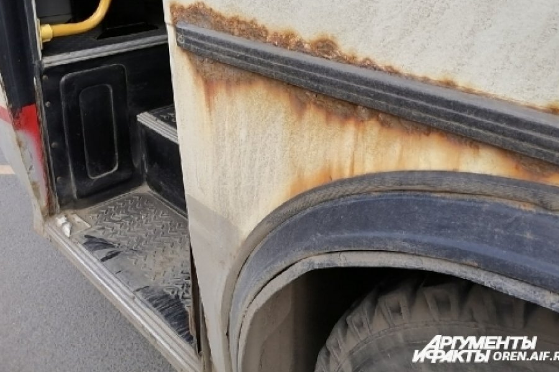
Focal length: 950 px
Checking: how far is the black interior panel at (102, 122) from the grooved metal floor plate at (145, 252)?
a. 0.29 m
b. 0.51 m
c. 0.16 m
b
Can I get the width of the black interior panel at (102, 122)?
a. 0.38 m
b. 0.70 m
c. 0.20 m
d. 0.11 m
a
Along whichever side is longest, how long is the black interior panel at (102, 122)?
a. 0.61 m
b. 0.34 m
a
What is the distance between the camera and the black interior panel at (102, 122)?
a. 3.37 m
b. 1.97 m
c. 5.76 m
a
